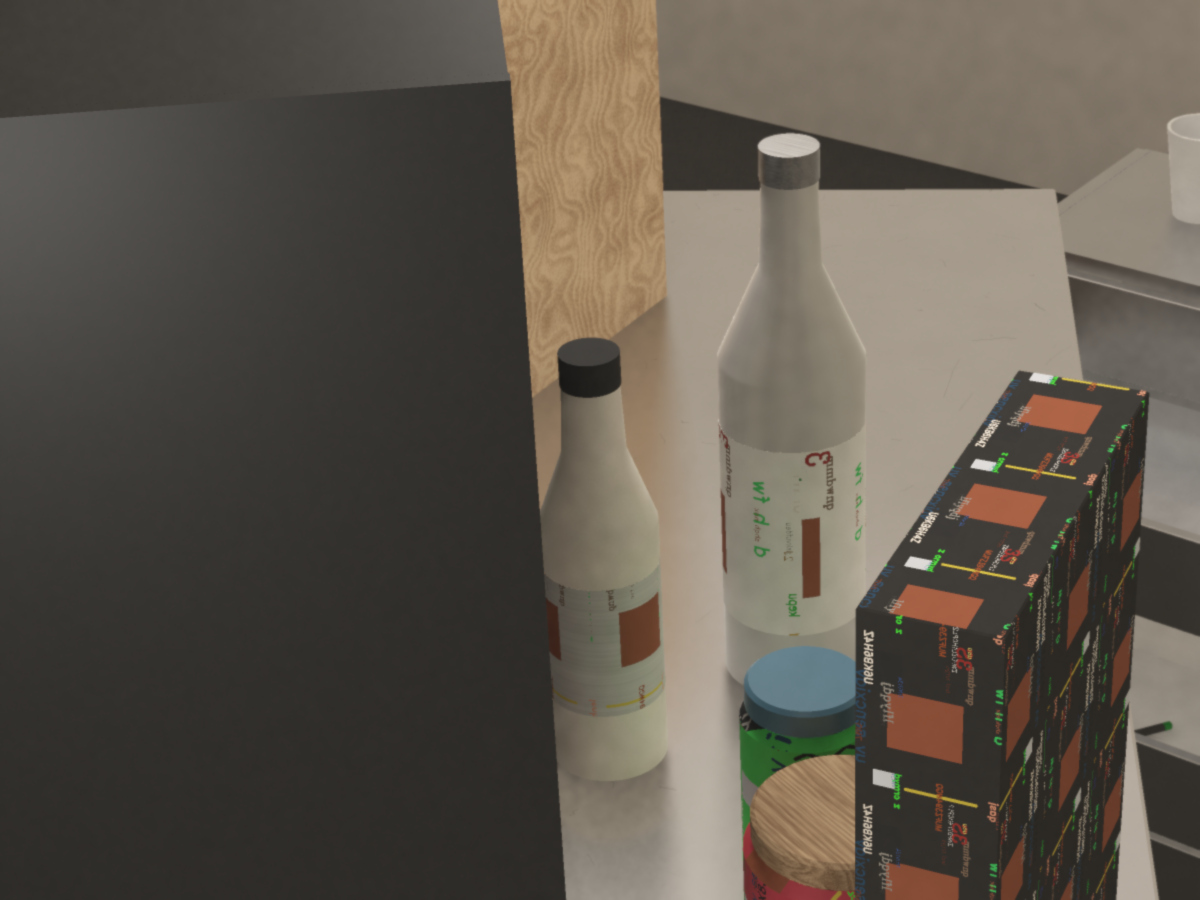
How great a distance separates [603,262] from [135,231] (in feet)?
2.913

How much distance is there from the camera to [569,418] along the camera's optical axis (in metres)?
1.231

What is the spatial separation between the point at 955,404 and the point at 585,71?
318 millimetres

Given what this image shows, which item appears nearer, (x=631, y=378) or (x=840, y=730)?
(x=840, y=730)

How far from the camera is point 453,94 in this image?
83.1 centimetres

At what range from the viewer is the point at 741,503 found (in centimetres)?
132.3

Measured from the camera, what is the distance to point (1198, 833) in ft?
7.673

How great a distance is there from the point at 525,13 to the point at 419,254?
739mm

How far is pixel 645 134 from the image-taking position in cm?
172.6

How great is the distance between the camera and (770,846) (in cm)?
110.1

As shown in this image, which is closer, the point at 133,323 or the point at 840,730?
the point at 133,323

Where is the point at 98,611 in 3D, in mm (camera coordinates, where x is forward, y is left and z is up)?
(914, 178, -57)

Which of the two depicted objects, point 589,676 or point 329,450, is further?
point 589,676

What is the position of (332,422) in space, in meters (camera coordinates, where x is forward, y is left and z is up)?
(0.885, 0.092, 0.009)

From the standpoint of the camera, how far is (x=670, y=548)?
150.7 cm

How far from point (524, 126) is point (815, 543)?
0.403 meters

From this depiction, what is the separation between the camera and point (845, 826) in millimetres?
1108
